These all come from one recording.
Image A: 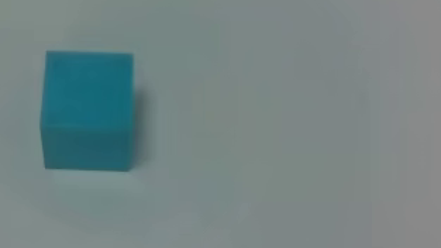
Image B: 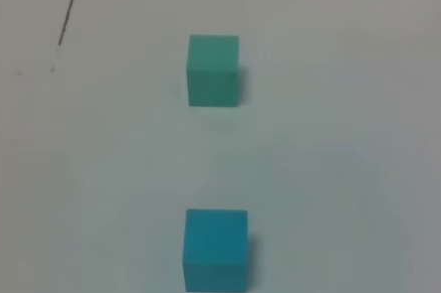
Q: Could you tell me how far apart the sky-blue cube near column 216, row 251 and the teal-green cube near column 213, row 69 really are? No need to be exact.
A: 17 centimetres.
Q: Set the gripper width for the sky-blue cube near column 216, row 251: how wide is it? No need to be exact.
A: 4 centimetres.
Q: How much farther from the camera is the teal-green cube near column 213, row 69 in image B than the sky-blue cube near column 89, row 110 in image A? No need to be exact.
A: 10 centimetres.
